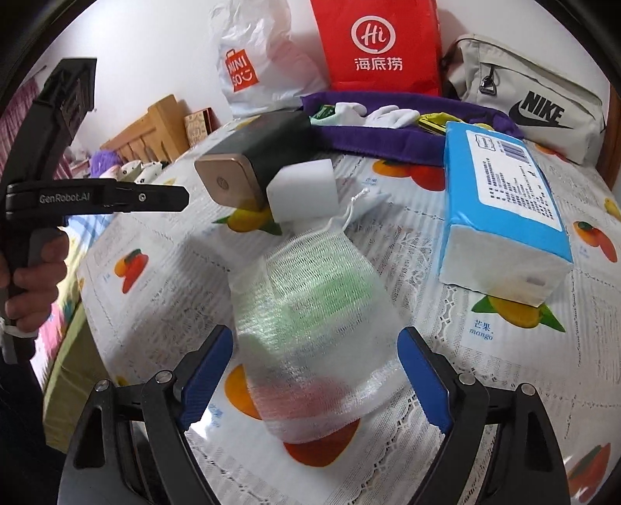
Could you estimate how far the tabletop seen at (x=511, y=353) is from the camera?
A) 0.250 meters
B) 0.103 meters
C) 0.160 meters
B
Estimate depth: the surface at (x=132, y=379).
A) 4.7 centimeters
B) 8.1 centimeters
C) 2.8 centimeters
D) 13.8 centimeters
D
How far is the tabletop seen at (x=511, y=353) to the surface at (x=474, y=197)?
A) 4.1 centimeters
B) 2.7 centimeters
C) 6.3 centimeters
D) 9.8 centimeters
D
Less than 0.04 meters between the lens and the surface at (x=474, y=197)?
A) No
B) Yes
A
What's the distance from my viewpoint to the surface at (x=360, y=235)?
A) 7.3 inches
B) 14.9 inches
A
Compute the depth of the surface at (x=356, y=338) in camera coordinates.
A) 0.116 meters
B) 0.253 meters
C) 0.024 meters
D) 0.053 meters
A
